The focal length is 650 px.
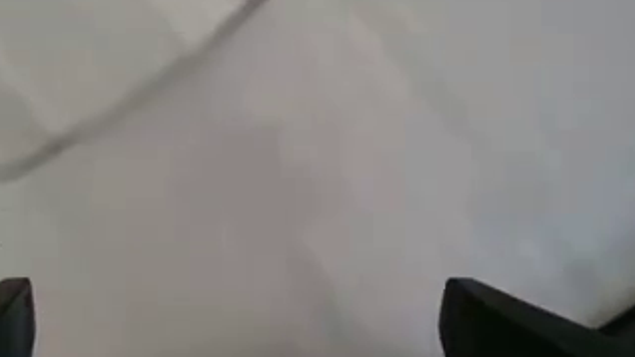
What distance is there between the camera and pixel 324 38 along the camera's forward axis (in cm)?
37.1

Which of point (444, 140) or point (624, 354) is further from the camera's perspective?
point (444, 140)

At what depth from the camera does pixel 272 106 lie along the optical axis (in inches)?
14.58

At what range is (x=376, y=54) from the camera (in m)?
0.375

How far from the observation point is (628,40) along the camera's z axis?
38.9 centimetres

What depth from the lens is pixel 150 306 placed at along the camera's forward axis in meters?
0.372

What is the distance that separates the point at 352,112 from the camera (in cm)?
37.6

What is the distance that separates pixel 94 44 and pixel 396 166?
7.27 inches

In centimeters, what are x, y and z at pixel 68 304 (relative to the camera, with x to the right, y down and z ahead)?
(-14.8, 7.5, 36.6)

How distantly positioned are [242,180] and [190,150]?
3.4 cm

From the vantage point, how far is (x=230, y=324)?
0.378 metres

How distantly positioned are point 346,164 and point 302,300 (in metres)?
0.082

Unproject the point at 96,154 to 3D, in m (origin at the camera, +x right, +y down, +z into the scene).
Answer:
(-0.128, -0.014, 0.361)

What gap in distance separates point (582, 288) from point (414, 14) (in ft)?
0.596

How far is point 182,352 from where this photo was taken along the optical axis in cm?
37.6

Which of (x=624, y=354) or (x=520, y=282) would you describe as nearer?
(x=624, y=354)

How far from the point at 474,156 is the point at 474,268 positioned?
6.4cm

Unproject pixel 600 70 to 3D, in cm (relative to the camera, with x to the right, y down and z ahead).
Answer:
(15.0, -5.8, 38.9)

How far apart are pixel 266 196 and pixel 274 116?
4.6cm

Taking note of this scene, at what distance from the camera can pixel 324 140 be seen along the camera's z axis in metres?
0.375

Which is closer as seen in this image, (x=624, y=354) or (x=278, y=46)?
(x=624, y=354)
